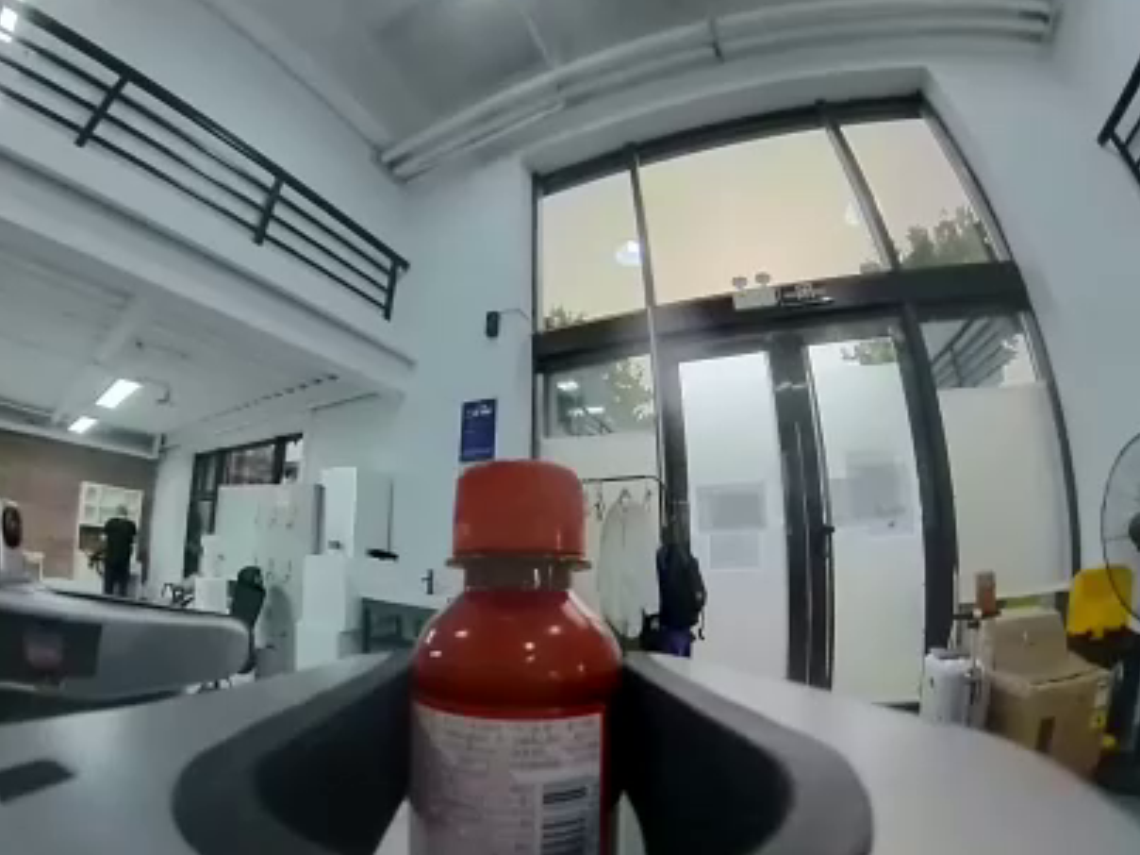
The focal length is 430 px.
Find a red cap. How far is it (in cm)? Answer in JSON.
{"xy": [519, 505], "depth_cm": 9.6}
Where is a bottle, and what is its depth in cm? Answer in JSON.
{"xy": [513, 782], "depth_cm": 6.9}
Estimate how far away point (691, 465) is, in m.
2.619
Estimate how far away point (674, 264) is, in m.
2.934
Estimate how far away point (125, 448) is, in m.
5.029
